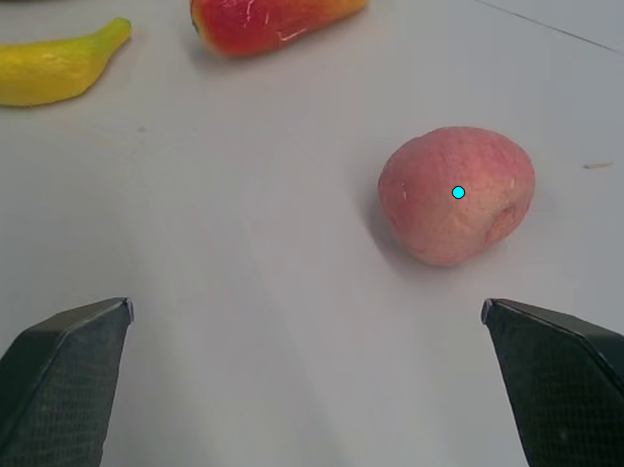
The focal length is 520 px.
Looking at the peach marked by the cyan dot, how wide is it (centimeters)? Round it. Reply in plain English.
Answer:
Maybe 6 cm.
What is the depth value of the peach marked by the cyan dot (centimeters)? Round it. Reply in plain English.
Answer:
Estimated at 20 cm.
